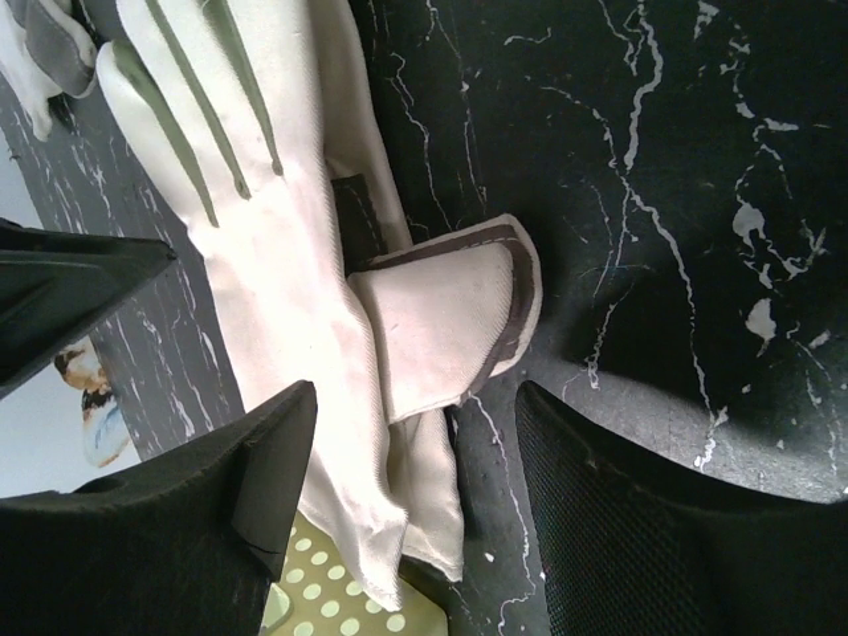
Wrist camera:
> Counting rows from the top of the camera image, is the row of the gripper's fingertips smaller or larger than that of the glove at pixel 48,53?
Larger.
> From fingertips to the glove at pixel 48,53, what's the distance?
About 13.1 inches.
